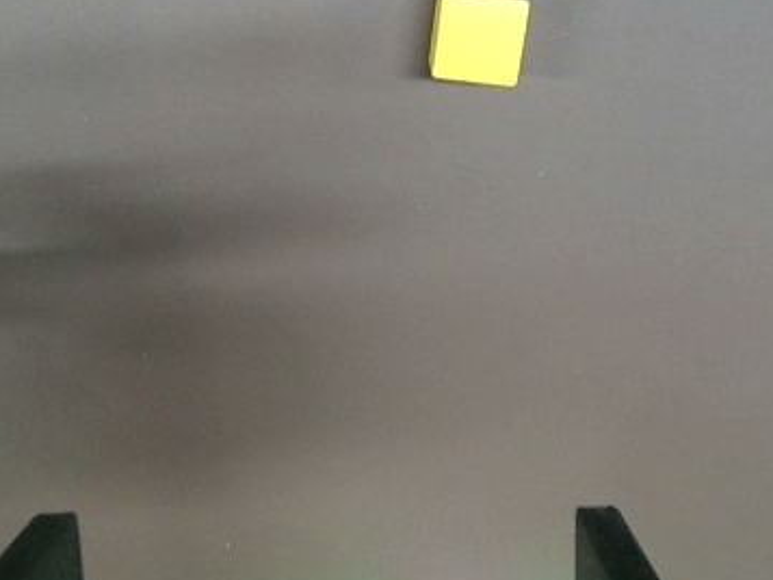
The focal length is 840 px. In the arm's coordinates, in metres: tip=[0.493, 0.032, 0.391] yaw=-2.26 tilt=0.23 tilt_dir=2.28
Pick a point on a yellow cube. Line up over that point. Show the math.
Yellow cube: pixel (477, 24)
Where the gripper would land: (384, 105)
Offset right in the image ~ 0.054 m
Offset up in the image ~ 0.056 m
Image right, in the arm's axes = (cos(yaw), sin(yaw)) = (cos(-2.26), sin(-2.26)) = (-0.636, -0.772)
Image up, in the arm's axes = (-sin(yaw), cos(yaw)) = (0.772, -0.636)
Move = offset right * image right + offset up * image up = 0.054 * (-0.636, -0.772) + 0.056 * (0.772, -0.636) = (0.009, -0.077) m
Target = tip + move = (0.493, 0.032) + (0.009, -0.077) = (0.502, -0.045) m
Distance to move = sqrt(0.009**2 + (-0.077)**2) = 0.078 m
Lined up before moving (within 0.02 m)? 0.078 >= 0.02, so no
